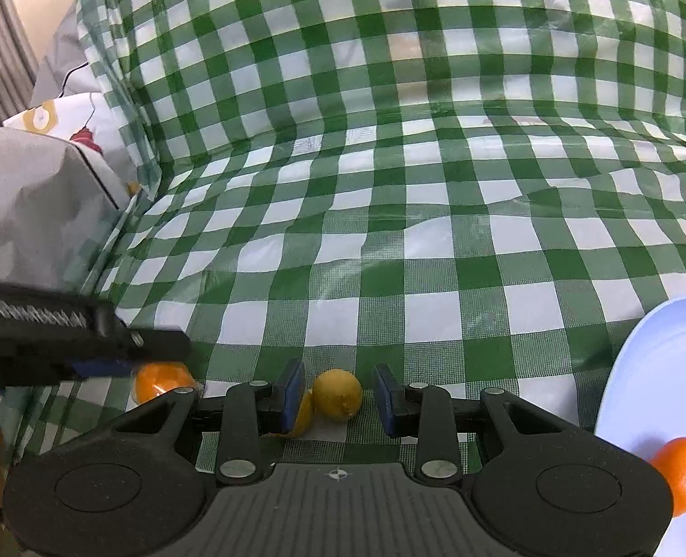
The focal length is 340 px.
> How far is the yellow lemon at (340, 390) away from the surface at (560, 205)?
0.204 m
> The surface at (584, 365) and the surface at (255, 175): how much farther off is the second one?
0.190 m
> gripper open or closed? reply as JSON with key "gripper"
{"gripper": "open"}
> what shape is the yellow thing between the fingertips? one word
Round
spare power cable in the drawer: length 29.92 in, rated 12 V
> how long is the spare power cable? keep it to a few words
29.92 in
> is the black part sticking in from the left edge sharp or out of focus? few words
out of focus
